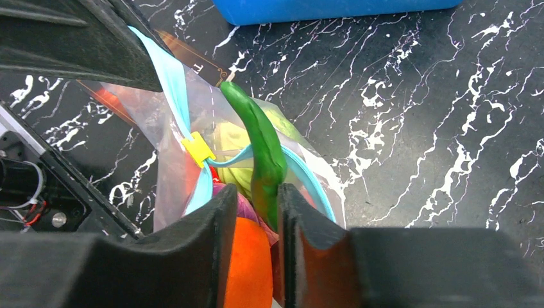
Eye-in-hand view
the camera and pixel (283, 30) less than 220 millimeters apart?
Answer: no
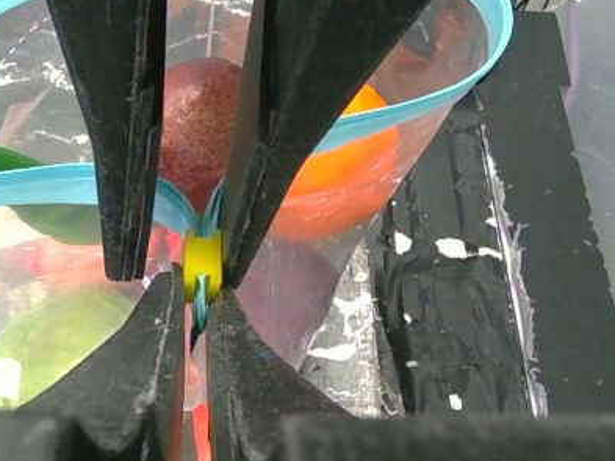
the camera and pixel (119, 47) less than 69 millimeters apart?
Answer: no
